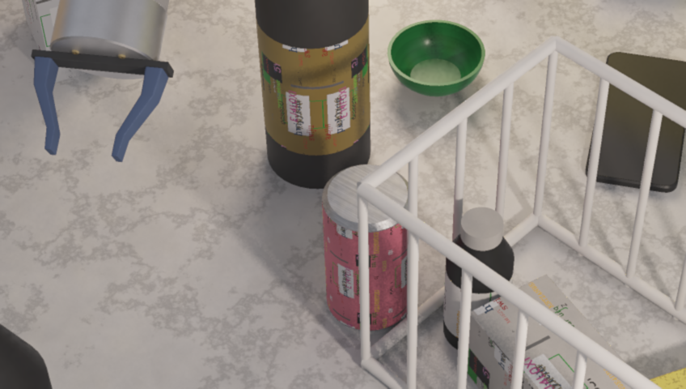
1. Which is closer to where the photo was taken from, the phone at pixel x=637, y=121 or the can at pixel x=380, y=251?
The can, it seems.
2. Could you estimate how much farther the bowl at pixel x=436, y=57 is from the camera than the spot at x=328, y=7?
0.24 m more distance.
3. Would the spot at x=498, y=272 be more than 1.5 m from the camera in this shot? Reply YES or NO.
NO
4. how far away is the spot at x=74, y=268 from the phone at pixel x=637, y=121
Close to 0.49 m.
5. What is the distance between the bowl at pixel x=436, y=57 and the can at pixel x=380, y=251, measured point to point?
Approximately 0.32 m.
